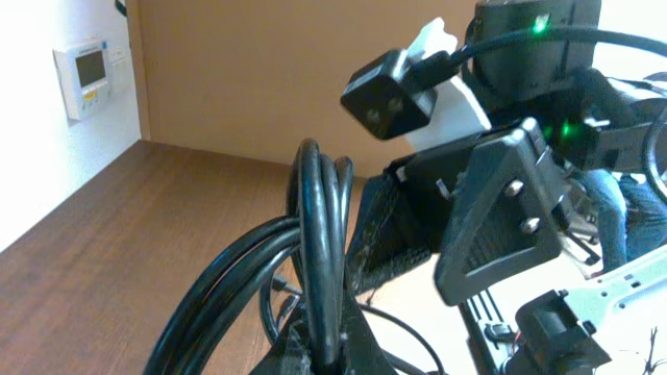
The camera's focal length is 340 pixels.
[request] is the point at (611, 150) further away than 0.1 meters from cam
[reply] Yep.
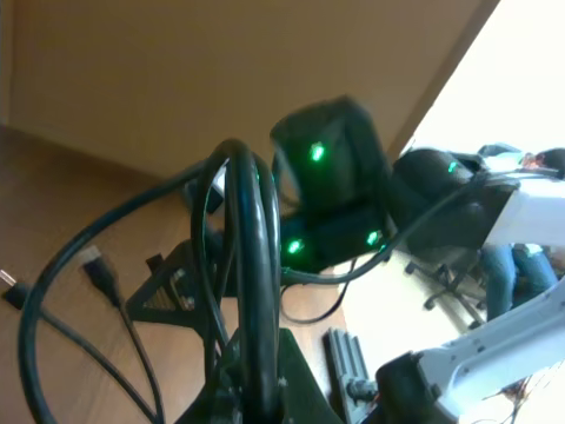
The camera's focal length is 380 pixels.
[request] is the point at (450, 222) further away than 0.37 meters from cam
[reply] Nope.
